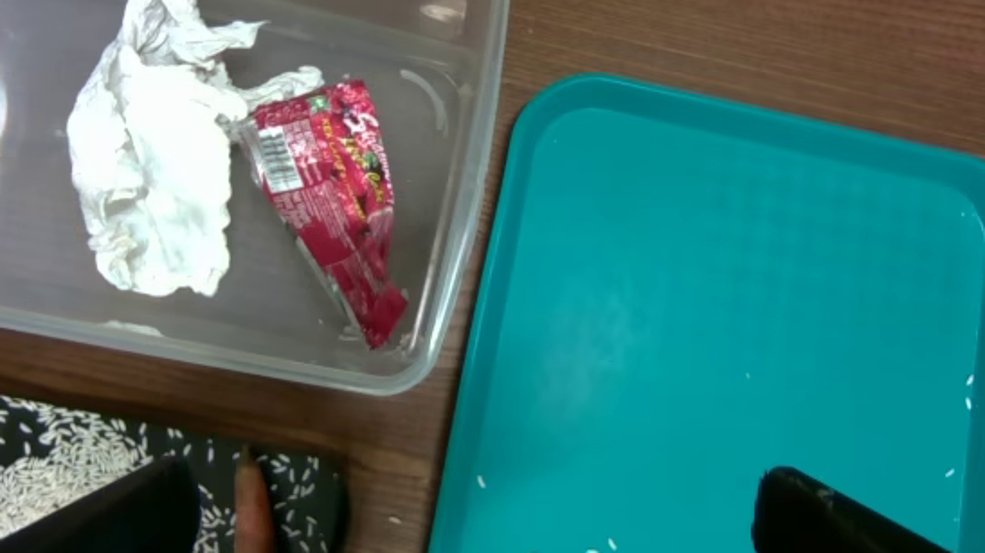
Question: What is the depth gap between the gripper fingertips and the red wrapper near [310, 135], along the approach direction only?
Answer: Approx. 226 millimeters.

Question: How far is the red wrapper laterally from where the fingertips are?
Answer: Estimate: 85 millimeters to the left.

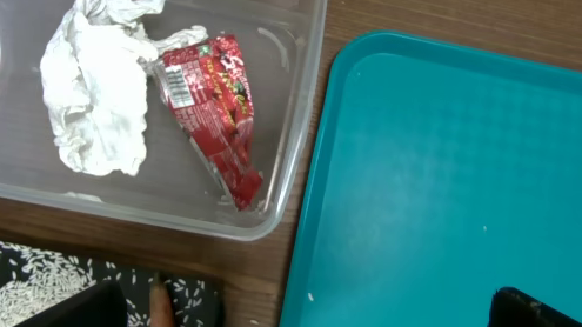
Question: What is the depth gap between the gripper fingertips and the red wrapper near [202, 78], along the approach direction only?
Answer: Approx. 225 millimeters.

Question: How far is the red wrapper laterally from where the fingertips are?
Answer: Estimate: 82 millimeters to the left.

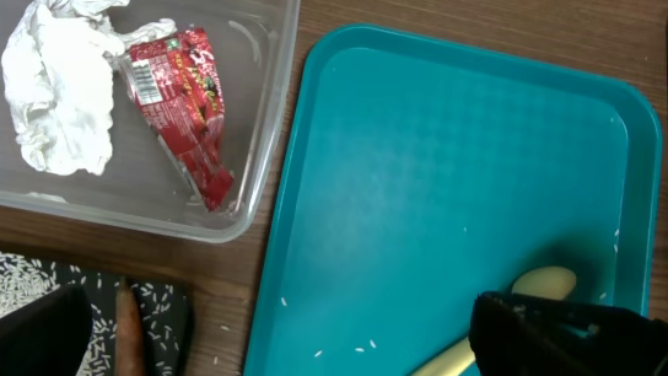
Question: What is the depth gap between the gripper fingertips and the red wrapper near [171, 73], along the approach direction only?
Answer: Approx. 225 millimeters.

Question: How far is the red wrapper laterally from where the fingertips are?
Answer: Estimate: 82 millimeters to the left.

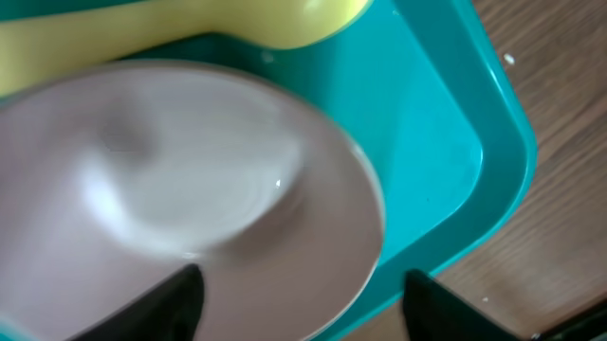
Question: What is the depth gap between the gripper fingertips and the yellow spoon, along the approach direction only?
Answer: Approx. 28 millimeters.

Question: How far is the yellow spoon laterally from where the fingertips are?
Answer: Estimate: 74 millimeters to the left.

